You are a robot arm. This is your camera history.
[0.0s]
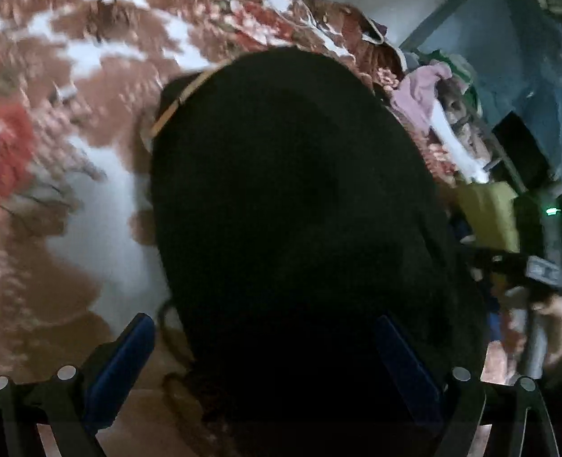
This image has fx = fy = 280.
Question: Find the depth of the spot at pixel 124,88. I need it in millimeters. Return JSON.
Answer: {"value_mm": 240}

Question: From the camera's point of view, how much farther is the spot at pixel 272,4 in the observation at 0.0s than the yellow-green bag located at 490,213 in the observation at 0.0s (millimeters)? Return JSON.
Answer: {"value_mm": 104}

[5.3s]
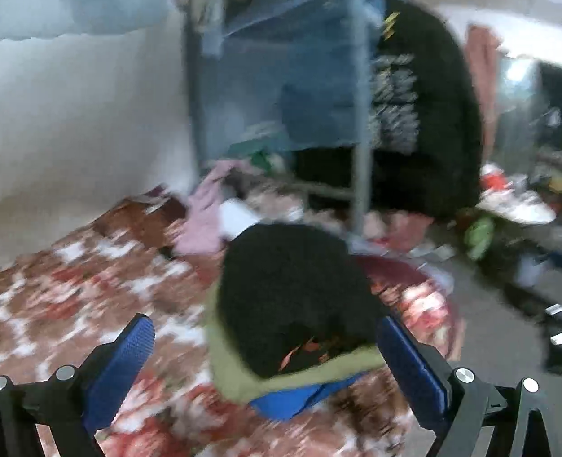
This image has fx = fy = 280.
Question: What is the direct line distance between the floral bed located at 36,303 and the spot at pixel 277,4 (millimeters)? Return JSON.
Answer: {"value_mm": 1236}

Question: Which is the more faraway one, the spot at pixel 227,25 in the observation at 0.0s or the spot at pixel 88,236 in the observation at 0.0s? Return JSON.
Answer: {"value": "spot at pixel 227,25 in the observation at 0.0s"}

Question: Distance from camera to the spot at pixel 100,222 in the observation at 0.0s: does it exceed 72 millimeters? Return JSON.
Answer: {"value": true}

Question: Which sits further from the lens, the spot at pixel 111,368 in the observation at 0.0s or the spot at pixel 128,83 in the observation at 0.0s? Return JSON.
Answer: {"value": "spot at pixel 128,83 in the observation at 0.0s"}

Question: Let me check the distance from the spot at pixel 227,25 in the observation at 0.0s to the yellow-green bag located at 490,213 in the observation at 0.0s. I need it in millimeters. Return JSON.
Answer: {"value_mm": 652}

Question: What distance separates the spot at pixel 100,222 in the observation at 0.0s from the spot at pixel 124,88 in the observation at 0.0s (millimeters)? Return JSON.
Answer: {"value_mm": 170}

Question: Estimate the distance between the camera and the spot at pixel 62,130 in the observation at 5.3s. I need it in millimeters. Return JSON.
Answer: {"value_mm": 783}

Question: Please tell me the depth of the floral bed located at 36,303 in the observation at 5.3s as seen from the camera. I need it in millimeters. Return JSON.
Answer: {"value_mm": 635}

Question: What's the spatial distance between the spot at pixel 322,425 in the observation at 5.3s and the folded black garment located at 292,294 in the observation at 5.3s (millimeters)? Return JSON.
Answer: {"value_mm": 241}

